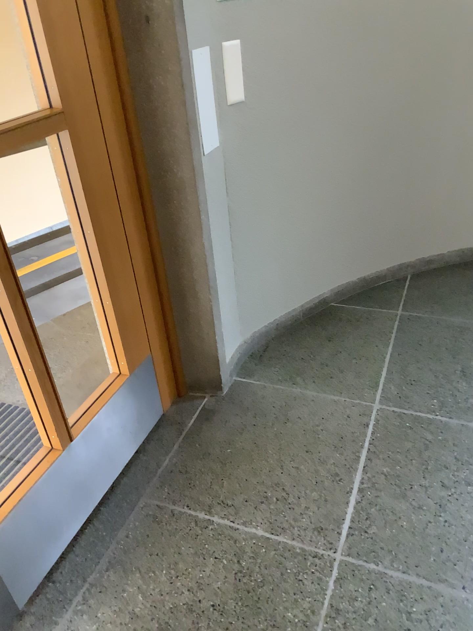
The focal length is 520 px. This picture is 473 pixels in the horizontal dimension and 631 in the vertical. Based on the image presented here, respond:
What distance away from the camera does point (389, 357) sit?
2.36m

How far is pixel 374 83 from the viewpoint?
2.37 metres

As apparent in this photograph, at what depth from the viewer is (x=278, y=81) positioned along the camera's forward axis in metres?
2.08

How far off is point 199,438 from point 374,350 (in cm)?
92

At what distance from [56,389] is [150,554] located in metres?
0.96

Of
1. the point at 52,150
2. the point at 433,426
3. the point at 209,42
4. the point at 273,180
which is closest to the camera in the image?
the point at 52,150

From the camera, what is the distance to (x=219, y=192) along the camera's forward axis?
2029 mm

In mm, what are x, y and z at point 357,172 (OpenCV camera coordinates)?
(591, -661, 2539)

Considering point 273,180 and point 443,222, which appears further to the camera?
point 443,222

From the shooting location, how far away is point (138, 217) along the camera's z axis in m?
1.81

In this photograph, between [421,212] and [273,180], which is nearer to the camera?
[273,180]

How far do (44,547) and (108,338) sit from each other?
2.22 ft

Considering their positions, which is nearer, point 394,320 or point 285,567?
point 285,567

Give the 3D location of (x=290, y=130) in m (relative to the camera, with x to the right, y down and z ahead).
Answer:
(0.23, -0.75, 2.21)

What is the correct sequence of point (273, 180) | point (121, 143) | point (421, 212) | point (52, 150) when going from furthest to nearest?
point (421, 212)
point (273, 180)
point (121, 143)
point (52, 150)

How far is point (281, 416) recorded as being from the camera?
2086 millimetres

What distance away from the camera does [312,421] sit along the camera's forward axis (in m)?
2.05

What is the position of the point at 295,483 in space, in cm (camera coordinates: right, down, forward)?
(21, 60, 179)

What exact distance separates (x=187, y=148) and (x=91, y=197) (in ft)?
1.25

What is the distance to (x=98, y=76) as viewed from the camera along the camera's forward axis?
4.96ft

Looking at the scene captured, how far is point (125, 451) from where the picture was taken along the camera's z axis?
76.3 inches

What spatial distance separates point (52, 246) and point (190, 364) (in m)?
1.01

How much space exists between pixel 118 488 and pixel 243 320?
3.05 ft
